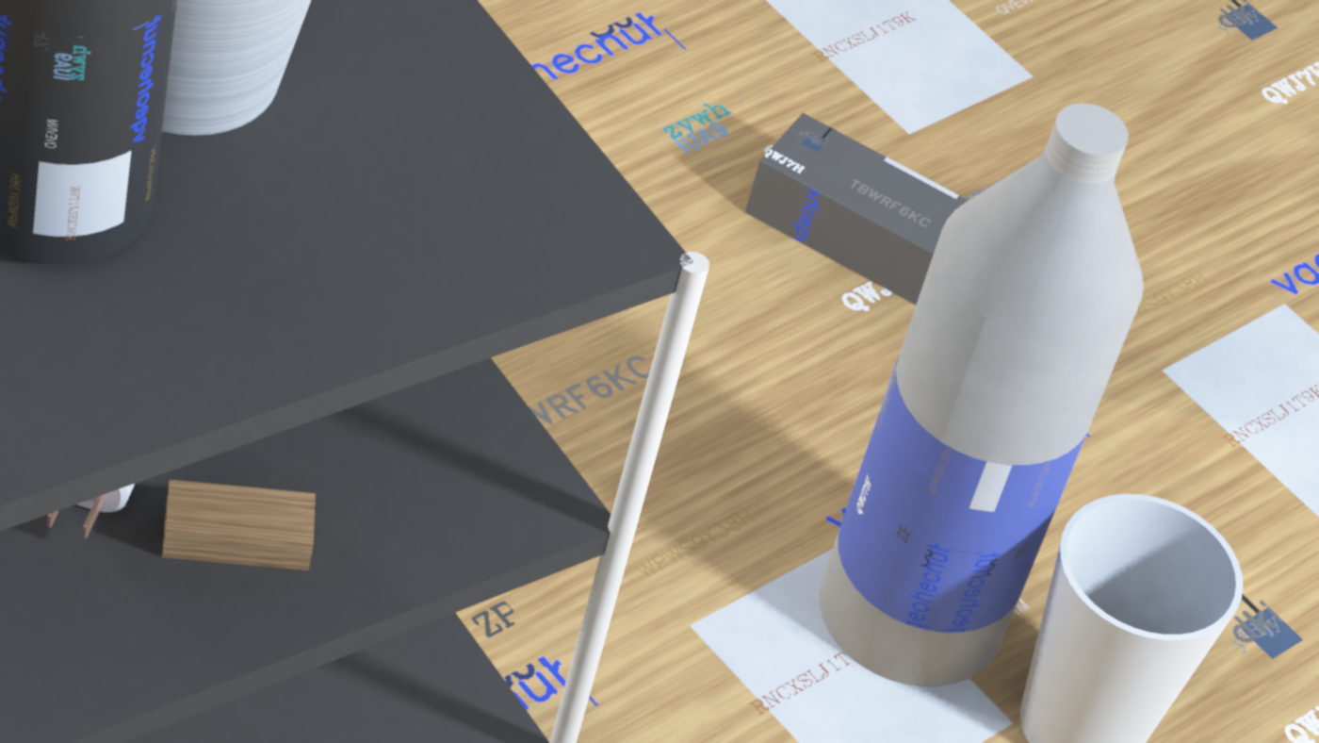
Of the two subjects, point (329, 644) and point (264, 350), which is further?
point (329, 644)

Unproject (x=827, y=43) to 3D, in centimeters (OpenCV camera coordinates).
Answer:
(9.0, -17.6, 193.1)

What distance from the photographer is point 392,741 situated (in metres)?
1.376

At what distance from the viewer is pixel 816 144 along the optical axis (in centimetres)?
181.7

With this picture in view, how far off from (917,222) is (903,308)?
0.045m

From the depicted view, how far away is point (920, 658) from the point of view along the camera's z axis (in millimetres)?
1624

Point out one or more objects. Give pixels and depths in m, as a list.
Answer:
- block [238,525]: 1.237 m
- cup [1142,588]: 1.616 m

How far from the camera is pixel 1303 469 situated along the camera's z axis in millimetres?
1779

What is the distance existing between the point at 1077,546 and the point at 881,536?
8.7 centimetres

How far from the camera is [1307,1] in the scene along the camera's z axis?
203.3cm

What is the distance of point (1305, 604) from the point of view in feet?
5.636

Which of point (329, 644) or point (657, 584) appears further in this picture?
point (657, 584)

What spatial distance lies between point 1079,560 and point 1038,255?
0.629 ft

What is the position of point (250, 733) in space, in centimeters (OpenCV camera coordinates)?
(-15.6, 13.8, 136.6)

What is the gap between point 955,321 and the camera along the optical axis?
1.489m

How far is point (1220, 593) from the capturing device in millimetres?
1576

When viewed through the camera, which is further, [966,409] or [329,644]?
[966,409]

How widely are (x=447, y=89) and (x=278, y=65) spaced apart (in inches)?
2.70
